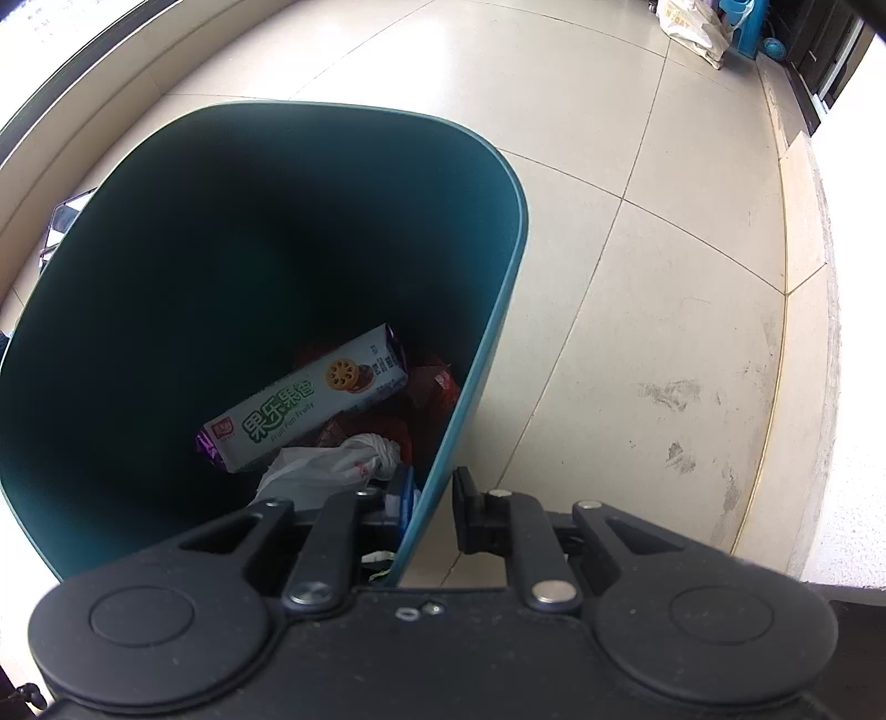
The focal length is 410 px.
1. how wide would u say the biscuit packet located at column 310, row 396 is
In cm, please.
~4.5 centimeters
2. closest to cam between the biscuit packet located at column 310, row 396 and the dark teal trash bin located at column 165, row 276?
the dark teal trash bin
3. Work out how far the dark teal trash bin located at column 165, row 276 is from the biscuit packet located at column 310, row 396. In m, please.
~0.143 meters
